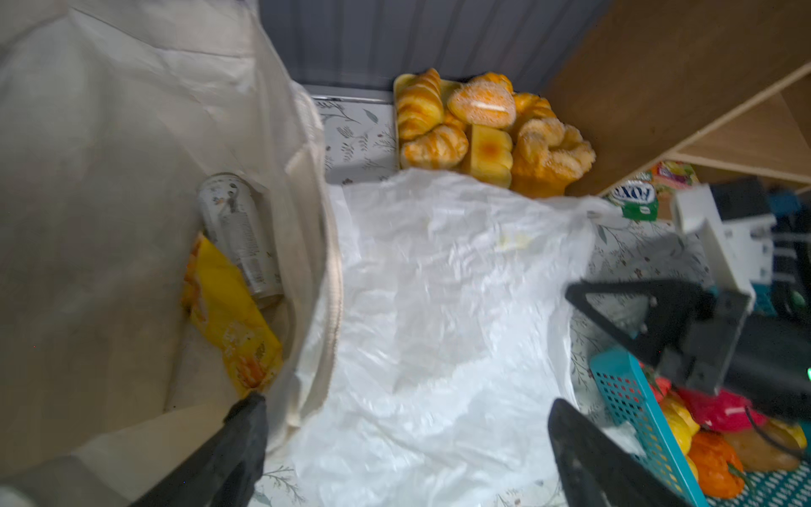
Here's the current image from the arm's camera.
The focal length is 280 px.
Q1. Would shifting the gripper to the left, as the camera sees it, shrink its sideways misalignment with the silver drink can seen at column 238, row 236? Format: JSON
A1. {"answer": "yes"}

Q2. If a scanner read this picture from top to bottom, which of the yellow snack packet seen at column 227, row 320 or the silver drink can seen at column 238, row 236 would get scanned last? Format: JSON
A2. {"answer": "the yellow snack packet"}

